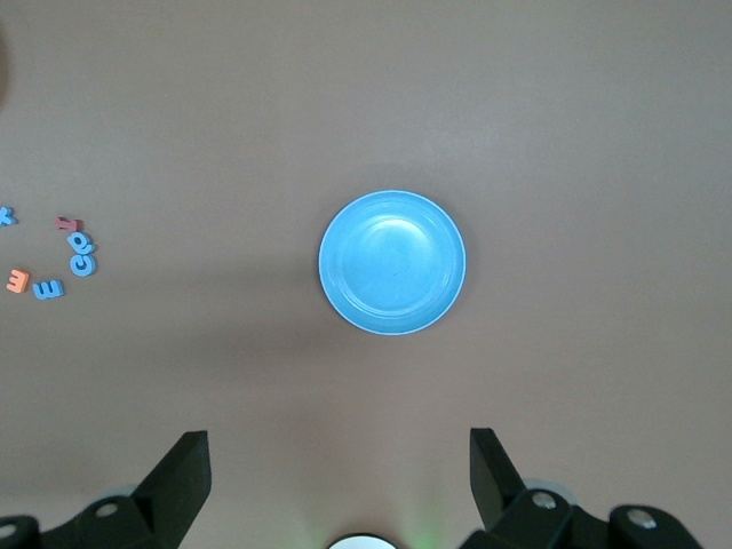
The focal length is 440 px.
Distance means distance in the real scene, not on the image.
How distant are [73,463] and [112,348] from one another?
0.211 m

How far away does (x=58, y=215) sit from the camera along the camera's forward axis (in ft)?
2.037

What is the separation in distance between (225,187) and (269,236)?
8.9cm

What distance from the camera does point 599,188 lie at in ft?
1.951

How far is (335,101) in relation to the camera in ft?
1.916

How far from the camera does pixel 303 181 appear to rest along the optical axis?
60.4cm

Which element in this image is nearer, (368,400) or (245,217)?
(245,217)

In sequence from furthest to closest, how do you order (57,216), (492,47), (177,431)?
(177,431) > (57,216) > (492,47)

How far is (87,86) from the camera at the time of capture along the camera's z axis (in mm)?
589

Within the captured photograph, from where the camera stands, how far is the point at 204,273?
0.631 meters

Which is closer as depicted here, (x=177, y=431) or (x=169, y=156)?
(x=169, y=156)

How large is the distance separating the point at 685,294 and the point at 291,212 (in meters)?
0.565

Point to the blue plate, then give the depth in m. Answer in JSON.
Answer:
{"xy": [391, 261], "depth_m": 0.614}

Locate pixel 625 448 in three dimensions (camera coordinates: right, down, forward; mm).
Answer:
(388, 261, 663)

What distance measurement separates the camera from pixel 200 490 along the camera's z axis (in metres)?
0.139

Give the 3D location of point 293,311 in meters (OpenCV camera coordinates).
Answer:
(-0.108, 0.051, 0.638)

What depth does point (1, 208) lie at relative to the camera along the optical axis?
2.013 ft

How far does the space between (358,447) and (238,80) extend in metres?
0.552
